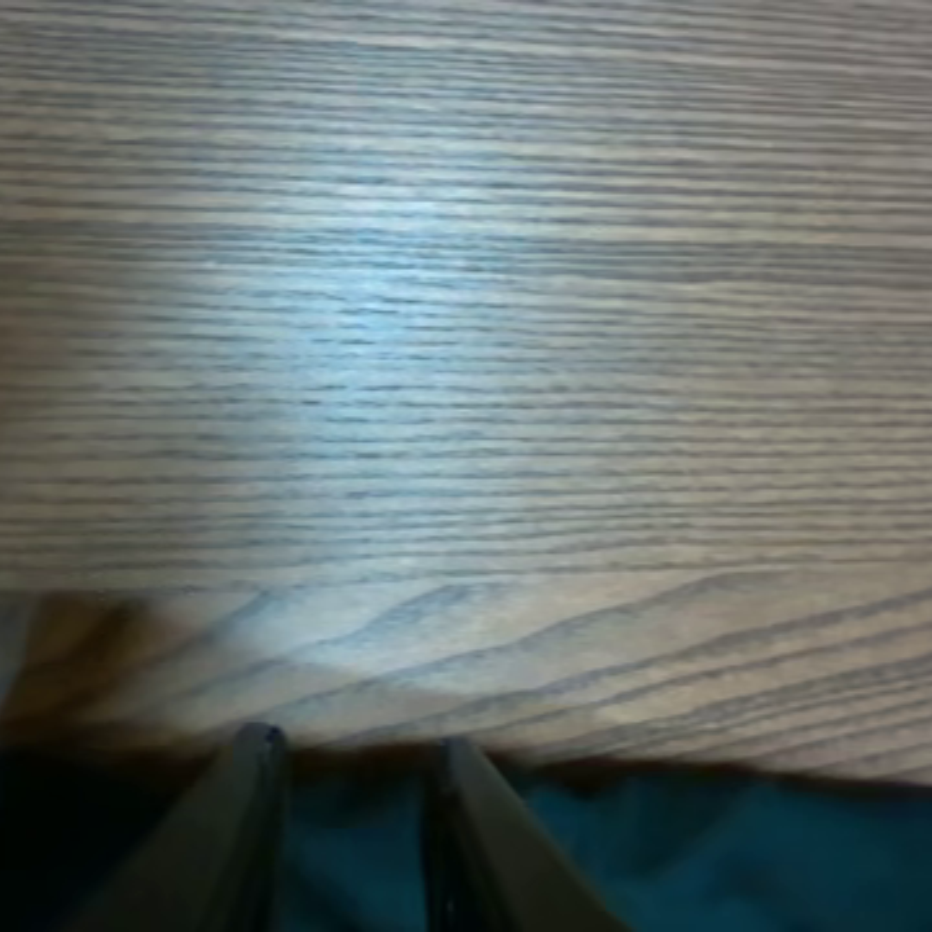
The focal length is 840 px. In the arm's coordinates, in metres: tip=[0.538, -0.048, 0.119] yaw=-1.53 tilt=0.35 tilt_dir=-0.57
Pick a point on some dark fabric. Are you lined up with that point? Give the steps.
Dark fabric: pixel (715, 853)
Spot straight below the gripper: (258, 520)
Offset right in the image ≈ 0.137 m
Offset up in the image ≈ -0.110 m
Image right, in the arm's axes = (cos(yaw), sin(yaw)) = (cos(-1.53), sin(-1.53)) = (0.041, -0.999)
Image up, in the arm's axes = (-sin(yaw), cos(yaw)) = (0.999, 0.041)
Move = offset right × image right + offset up × image up = 0.137 × (0.041, -0.999) + (-0.110) × (0.999, 0.041) = (-0.104, -0.141) m
Goal = tip + move = (0.538, -0.048) + (-0.104, -0.141) = (0.434, -0.189) m
Distance to move = √((-0.104)² + (-0.141)²) = 0.175 m
Lined up (within 0.02 m)? 0.175 ≥ 0.02, so no
